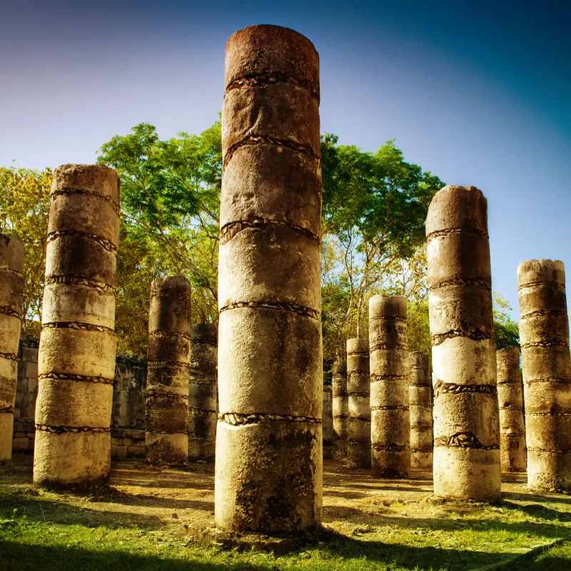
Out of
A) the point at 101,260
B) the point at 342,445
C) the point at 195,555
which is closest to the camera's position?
the point at 195,555

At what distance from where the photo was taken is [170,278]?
14.4m

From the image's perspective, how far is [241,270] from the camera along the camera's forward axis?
18.5 ft

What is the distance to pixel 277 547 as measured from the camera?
4.80 meters

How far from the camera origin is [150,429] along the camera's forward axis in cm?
1359

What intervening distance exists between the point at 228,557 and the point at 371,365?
35.6 feet

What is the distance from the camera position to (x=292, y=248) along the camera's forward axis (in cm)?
569

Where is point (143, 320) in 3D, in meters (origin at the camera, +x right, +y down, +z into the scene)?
(-5.90, 1.47, 24.69)

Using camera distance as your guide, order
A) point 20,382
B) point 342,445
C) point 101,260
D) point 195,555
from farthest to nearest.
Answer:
point 342,445 → point 20,382 → point 101,260 → point 195,555

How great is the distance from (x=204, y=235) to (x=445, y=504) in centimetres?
1515

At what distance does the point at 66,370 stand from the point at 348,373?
1075cm

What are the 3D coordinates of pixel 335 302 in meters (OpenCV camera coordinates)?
(2.16, 0.73, 25.81)

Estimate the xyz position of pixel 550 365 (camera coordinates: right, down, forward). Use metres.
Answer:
(5.33, 1.60, 11.91)

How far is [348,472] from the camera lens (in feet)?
49.2

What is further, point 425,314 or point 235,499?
point 425,314

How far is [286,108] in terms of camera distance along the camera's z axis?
5.93m

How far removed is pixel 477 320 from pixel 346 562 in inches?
210

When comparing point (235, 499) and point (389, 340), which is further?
point (389, 340)

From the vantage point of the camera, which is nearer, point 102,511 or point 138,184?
point 102,511

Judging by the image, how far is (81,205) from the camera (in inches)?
356

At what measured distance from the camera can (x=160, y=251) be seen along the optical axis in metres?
21.7

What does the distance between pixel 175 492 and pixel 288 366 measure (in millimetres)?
4557

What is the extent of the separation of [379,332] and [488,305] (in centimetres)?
579
